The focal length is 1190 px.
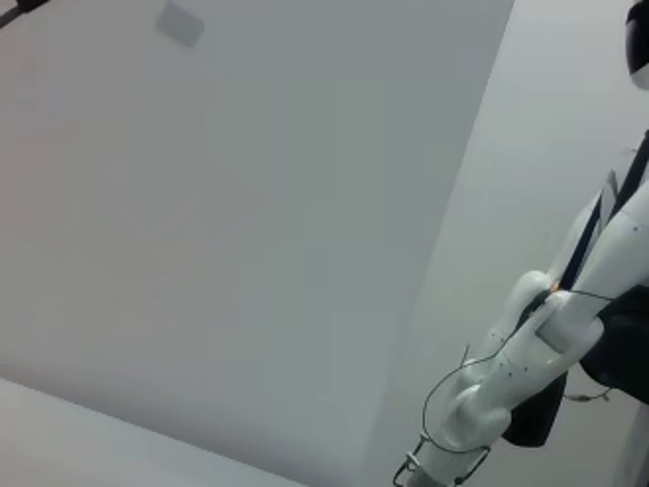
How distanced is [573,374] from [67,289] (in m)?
1.831

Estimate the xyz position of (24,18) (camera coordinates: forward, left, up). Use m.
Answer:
(0.799, 0.200, 0.150)

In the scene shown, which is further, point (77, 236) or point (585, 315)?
point (585, 315)

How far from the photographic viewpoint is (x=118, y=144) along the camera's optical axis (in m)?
0.797

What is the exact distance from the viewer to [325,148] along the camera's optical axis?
2.565ft

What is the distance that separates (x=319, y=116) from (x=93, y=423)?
0.811 feet

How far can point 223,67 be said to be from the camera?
2.581ft

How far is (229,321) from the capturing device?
0.795m

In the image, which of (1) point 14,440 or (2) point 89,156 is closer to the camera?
(1) point 14,440

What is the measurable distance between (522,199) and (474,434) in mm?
794

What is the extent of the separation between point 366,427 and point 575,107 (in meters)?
1.831

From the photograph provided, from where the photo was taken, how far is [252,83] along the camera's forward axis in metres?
0.785

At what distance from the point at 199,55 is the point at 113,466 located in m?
0.275

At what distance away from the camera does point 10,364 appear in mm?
813

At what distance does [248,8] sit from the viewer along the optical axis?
0.782 meters

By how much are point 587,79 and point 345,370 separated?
1.839 m

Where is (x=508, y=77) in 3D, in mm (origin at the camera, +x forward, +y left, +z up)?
(2526, -377, 342)

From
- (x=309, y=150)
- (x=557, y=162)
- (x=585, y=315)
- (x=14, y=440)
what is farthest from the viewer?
(x=557, y=162)

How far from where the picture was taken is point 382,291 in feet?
2.567

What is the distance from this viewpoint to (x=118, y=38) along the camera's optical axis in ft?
2.603

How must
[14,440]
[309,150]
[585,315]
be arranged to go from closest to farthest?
[14,440] < [309,150] < [585,315]

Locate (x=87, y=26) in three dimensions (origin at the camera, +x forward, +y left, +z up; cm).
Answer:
(79.5, 15.7, 14.4)

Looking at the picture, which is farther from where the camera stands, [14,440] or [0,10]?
[0,10]
